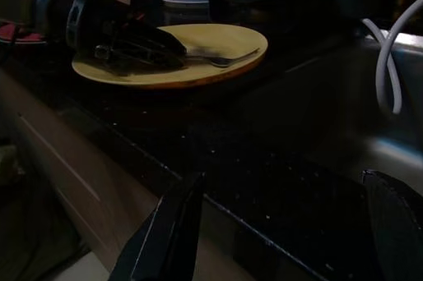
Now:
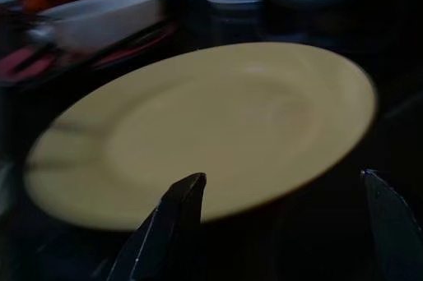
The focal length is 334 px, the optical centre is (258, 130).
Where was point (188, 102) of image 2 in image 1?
hidden
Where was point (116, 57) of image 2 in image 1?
hidden
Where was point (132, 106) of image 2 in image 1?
hidden
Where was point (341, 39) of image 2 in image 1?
[263, 24]
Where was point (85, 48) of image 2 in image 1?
hidden
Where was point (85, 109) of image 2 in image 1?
hidden
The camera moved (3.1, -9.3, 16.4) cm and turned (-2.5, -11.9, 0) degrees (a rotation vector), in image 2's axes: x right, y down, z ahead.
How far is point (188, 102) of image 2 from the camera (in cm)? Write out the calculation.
Same point in image 1: hidden, so can't triangulate
Depth by eye: about 26.9 cm
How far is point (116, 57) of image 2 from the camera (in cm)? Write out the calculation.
Same point in image 1: hidden, so can't triangulate
Depth by eye: about 35.9 cm
